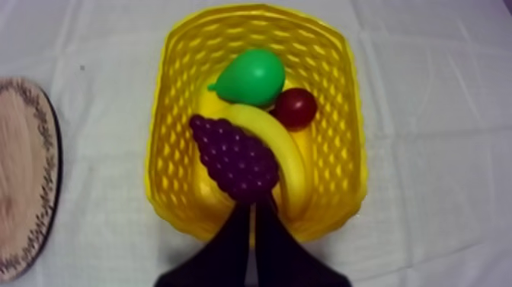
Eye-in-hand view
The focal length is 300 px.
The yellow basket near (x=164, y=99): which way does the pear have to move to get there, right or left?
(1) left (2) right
1

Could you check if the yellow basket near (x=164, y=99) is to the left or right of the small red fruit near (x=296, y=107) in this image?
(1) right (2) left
2

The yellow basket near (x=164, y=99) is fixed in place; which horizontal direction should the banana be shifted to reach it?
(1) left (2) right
1

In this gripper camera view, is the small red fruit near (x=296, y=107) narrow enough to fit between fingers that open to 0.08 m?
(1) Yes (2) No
1

